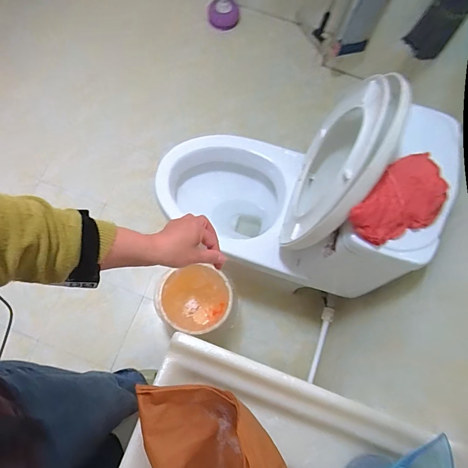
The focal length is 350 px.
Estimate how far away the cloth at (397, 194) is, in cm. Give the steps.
Opposite edges: (435, 163), (368, 244)
Actual size ~ 20.4 cm
Size in the image = sqrt((435 - 368)**2 + (244 - 163)**2) = 105 px
Depth = focal length * actual size / size in the image = 350 * 20.4 / 105 = 68.0 cm
